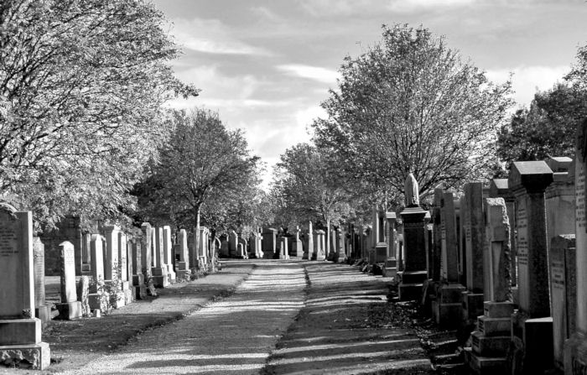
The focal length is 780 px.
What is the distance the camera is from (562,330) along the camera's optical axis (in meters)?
7.71

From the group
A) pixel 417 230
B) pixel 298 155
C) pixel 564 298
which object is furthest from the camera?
pixel 298 155

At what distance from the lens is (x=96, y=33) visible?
19.2 metres

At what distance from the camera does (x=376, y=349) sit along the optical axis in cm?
1126

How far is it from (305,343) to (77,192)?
27.9ft

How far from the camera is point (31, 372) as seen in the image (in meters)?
10.6

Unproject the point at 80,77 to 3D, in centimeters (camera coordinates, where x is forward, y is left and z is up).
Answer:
(1833, 502, 258)

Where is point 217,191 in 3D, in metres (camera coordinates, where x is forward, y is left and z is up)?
(46.44, 4.52, -0.25)

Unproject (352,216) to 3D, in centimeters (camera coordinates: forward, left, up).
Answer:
(6775, -514, -248)

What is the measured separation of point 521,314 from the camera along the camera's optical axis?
29.9 ft

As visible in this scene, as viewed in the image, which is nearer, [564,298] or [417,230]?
[564,298]

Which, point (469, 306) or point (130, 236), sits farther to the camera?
point (130, 236)

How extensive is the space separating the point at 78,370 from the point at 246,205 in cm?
3928

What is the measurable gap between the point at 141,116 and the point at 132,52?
1683 mm

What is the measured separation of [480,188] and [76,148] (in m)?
10.3

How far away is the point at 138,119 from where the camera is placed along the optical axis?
19.5 meters

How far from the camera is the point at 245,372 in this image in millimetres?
9867

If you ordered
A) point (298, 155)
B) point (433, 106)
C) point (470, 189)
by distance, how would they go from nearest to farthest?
point (470, 189), point (433, 106), point (298, 155)

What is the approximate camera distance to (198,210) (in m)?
45.5

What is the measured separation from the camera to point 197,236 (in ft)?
128

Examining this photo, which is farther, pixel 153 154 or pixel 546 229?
pixel 153 154

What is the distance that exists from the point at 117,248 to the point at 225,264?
28.4 meters

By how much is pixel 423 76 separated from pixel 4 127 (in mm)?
18776
